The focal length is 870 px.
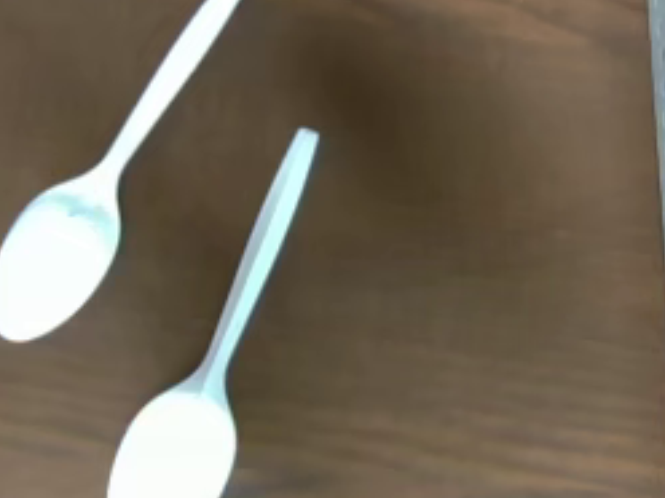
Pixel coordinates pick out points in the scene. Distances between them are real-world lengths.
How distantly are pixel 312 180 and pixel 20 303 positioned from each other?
11.3 centimetres

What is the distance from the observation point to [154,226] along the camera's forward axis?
325 millimetres

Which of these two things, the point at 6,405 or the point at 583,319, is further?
the point at 583,319

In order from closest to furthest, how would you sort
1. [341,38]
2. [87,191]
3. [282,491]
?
[282,491] < [87,191] < [341,38]

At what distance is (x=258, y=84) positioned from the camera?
345mm

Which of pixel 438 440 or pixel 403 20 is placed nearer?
pixel 438 440

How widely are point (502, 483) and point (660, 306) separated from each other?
0.095 meters

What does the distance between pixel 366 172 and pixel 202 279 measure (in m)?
0.074

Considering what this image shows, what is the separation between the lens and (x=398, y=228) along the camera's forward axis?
0.333 meters

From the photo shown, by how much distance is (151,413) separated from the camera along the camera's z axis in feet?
0.994

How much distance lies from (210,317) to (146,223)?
42mm

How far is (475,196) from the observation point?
0.339 metres

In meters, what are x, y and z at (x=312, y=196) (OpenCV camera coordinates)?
(-0.007, -0.019, 0.334)

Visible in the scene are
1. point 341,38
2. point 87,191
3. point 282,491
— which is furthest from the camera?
point 341,38

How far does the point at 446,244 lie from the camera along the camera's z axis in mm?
333

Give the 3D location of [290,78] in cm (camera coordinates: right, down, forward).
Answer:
(-1.5, -6.6, 34.7)

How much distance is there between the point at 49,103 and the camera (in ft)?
1.102

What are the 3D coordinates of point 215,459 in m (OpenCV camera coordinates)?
(-0.039, 0.072, 0.298)

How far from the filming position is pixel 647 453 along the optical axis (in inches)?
12.42

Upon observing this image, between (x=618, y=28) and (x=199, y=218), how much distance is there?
7.56 inches

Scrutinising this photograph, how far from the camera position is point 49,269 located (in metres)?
0.314

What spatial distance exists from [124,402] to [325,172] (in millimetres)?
112
